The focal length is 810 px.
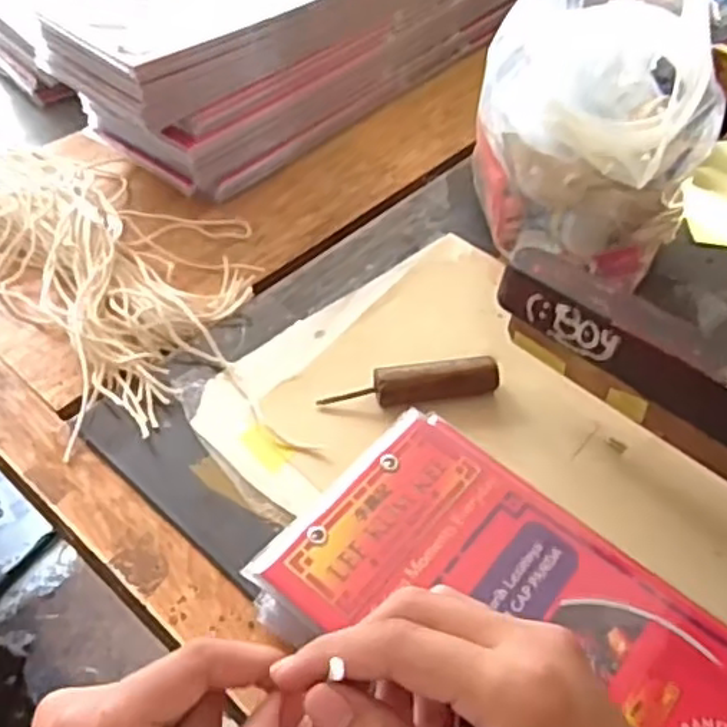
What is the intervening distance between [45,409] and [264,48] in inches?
11.01

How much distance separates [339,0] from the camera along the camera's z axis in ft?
1.896

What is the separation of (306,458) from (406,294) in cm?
13.9

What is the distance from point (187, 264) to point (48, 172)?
13.0cm

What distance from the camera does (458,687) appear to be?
233 mm

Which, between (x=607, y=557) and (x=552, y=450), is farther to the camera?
(x=552, y=450)

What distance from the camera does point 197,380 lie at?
0.441 metres

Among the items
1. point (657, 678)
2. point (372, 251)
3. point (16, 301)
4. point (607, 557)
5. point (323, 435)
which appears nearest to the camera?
point (657, 678)

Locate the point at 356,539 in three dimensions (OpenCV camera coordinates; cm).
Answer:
(-0.4, 7.3, 33.4)

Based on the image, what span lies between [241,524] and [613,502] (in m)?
0.186

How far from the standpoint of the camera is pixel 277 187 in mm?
572

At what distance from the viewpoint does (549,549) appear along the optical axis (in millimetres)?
341

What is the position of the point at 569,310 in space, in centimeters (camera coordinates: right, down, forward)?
(9.8, -2.5, 39.6)

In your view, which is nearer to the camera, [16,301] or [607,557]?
[607,557]

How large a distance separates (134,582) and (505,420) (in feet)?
0.677

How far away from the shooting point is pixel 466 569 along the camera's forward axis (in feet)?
1.085

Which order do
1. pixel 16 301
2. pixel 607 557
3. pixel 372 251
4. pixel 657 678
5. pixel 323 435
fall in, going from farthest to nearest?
pixel 372 251
pixel 16 301
pixel 323 435
pixel 607 557
pixel 657 678

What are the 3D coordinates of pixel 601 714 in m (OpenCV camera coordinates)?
(0.068, 0.101, 0.235)

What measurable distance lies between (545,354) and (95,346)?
245mm

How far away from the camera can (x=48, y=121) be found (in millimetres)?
656

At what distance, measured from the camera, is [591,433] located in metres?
0.435

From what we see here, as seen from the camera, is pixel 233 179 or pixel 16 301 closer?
pixel 16 301

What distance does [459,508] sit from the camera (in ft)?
1.141
